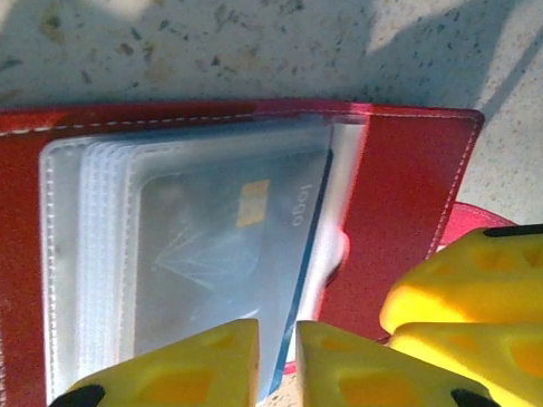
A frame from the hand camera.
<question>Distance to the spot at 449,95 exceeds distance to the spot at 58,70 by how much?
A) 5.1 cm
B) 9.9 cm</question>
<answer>B</answer>
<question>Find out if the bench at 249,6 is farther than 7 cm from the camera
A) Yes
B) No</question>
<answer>A</answer>
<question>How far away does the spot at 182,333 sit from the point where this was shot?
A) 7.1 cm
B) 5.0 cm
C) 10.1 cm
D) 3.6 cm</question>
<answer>C</answer>
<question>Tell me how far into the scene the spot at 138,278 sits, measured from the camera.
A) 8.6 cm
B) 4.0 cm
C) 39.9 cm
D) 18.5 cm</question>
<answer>A</answer>
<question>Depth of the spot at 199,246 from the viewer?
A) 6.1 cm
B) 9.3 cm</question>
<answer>B</answer>
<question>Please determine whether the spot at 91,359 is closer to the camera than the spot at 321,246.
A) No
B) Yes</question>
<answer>B</answer>
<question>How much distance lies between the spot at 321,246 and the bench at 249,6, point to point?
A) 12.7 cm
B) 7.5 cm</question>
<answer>B</answer>
